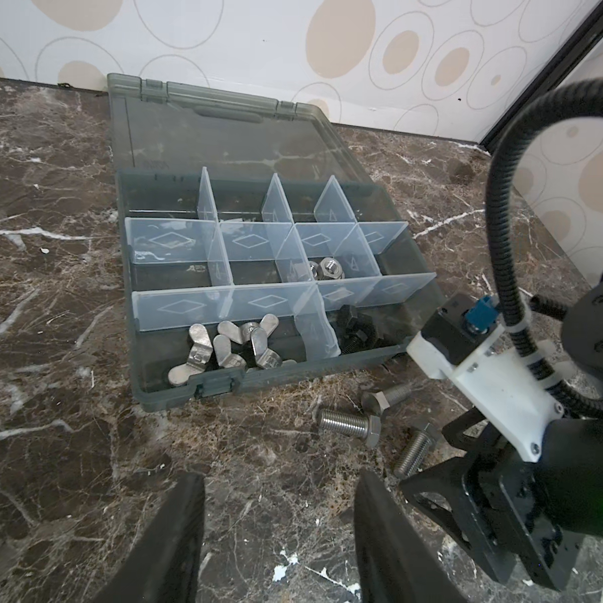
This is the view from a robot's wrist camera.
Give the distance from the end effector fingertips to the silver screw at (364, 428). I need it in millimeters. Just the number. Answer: 206
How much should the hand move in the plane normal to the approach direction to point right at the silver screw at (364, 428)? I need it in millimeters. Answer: 72 to the right / 129 down
